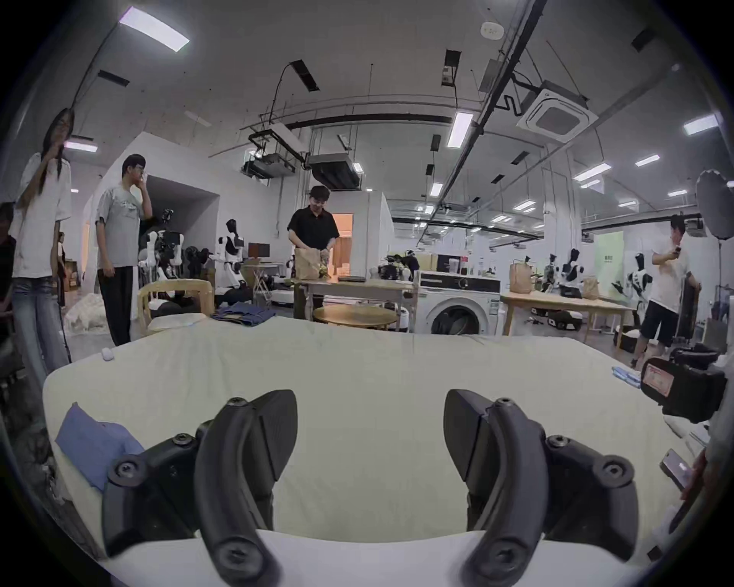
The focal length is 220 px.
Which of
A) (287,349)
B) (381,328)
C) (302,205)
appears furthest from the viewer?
(302,205)

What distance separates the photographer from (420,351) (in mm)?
769

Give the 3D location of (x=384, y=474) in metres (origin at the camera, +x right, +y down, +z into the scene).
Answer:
(0.026, 0.265, 0.249)

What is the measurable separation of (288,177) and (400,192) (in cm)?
430.2

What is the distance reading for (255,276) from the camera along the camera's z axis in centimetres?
416.2

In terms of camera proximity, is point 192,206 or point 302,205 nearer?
point 192,206

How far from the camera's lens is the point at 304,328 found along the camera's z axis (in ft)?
3.10

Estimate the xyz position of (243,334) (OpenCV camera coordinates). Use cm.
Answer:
(-48.2, 15.9, 75.2)

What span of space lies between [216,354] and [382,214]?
256.94 inches

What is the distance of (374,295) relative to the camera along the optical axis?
62.11 inches

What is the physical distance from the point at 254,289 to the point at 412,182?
6.91 metres

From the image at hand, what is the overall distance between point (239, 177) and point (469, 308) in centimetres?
569.8

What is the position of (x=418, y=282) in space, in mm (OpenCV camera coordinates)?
(334, -74, 1410)

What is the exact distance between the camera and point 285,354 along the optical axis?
649 mm

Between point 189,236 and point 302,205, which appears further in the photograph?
point 302,205

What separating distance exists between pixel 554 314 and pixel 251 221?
23.679 feet

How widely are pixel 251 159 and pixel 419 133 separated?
4954 millimetres

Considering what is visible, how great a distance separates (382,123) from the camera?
506.6cm

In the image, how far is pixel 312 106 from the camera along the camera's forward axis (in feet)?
11.88

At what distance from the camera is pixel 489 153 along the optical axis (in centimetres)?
564.5

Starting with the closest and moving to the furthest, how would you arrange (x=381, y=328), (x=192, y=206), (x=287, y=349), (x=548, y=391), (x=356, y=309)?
(x=548, y=391) → (x=287, y=349) → (x=381, y=328) → (x=356, y=309) → (x=192, y=206)

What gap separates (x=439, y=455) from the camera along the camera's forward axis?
0.931ft
